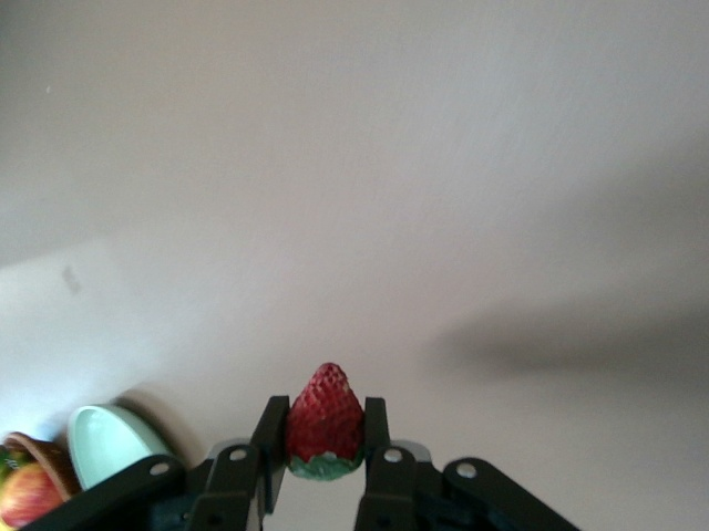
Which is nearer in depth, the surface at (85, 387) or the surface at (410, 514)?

surface at (410, 514)

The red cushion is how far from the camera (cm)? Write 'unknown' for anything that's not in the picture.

unknown

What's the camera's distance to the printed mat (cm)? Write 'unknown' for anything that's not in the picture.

unknown

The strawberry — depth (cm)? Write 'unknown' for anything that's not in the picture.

13.4

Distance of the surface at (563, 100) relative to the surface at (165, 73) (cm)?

25.3

